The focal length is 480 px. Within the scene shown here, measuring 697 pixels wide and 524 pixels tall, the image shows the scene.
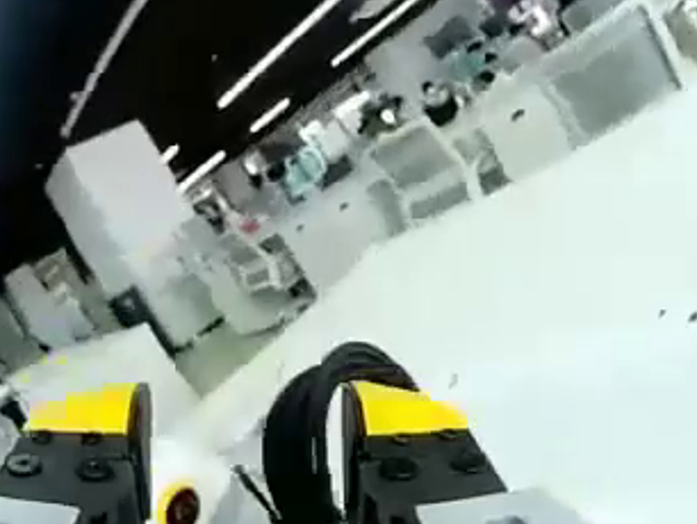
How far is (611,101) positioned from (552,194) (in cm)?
79.9

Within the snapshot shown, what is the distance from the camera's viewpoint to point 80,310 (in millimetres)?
4687

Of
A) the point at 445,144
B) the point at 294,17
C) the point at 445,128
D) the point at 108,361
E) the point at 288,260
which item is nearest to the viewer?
the point at 108,361

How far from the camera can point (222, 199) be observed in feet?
15.581

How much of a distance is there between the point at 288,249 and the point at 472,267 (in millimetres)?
2616

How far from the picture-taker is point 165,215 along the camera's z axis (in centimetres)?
454.2

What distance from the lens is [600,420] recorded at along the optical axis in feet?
0.952

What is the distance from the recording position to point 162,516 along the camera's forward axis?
0.171 meters

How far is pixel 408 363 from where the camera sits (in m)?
0.537

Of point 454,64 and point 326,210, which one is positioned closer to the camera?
point 326,210

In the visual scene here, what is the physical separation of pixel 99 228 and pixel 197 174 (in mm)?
1240

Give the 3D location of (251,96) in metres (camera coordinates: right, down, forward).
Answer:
(-0.966, -1.685, 4.649)

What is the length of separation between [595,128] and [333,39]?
367.4 centimetres

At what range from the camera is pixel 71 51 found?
9.109 ft

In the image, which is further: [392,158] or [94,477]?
[392,158]

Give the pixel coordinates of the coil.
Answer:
(310, 438)

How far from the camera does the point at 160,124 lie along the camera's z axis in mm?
4660

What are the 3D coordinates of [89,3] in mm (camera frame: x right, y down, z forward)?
(-1621, -1646, 2440)
